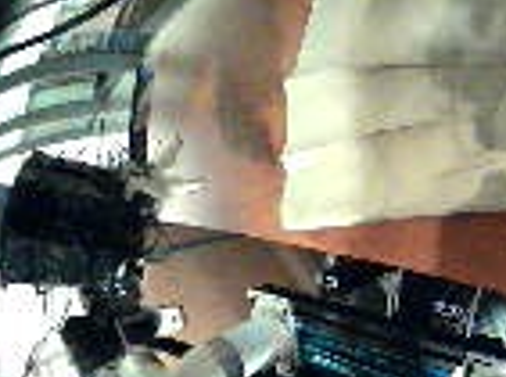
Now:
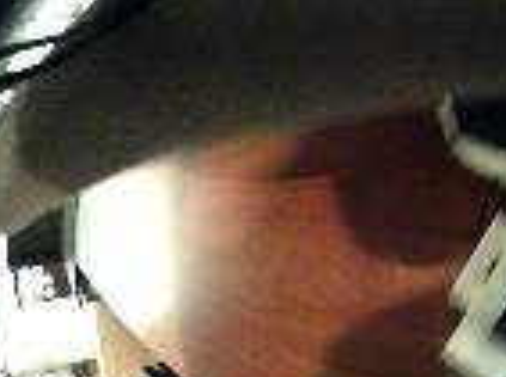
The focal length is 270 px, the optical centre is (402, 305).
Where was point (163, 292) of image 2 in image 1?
[356, 207]
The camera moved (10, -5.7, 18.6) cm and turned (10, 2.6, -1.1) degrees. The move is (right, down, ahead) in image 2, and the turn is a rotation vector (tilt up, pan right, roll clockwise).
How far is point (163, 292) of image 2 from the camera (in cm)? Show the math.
In image 1: (356, 207)
Lens distortion: too large to triangulate
Depth by eye ~ 15.3 cm
